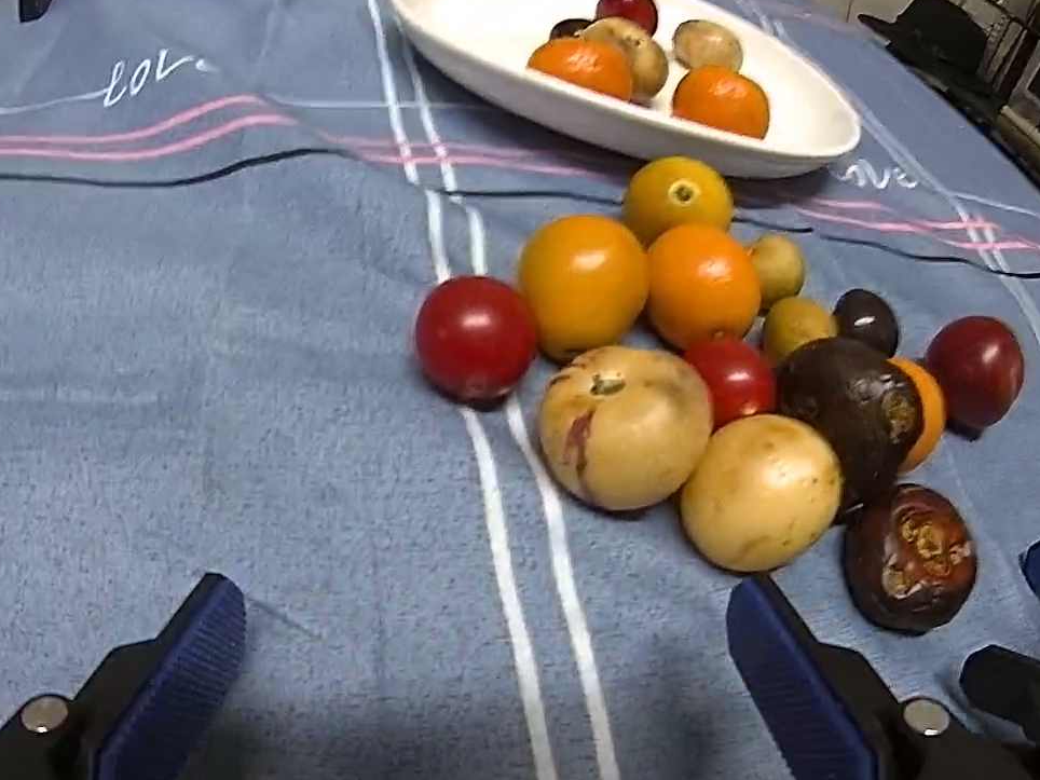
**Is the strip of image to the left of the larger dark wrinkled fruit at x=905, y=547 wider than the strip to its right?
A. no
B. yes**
B

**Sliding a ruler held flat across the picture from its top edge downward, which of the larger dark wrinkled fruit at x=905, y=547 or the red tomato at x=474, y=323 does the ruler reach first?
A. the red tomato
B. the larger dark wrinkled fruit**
A

